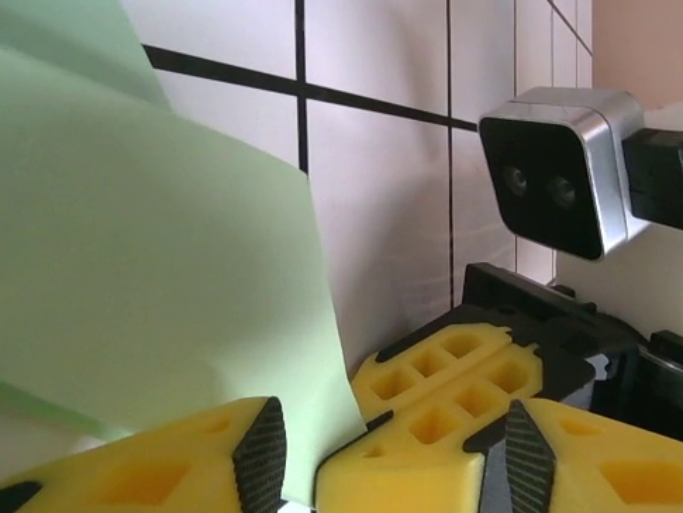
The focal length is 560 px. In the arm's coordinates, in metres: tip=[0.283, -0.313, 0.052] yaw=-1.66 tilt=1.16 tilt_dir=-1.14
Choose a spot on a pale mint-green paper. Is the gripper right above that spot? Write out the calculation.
Pale mint-green paper: at (134, 274)
Going straight down, the gripper lands at: (208, 390)
Error right in the picture ≈ -0.017 m
Error up in the picture ≈ 0.025 m
Picture right, in the arm's axes = (cos(yaw), sin(yaw)) = (cos(-1.66), sin(-1.66)) = (-0.089, -0.996)
Picture up, in the arm's axes = (-sin(yaw), cos(yaw)) = (0.996, -0.089)
Move = error right × picture right + error up × picture up = -0.017 × (-0.089, -0.996) + 0.025 × (0.996, -0.089) = (0.026, 0.015) m
Target = tip + move = (0.283, -0.313) + (0.026, 0.015) = (0.309, -0.298) m
Length of the move = √(0.026² + 0.015²) = 0.030 m
Lined up (within 0.02 m)? 0.030 ≥ 0.02, so no
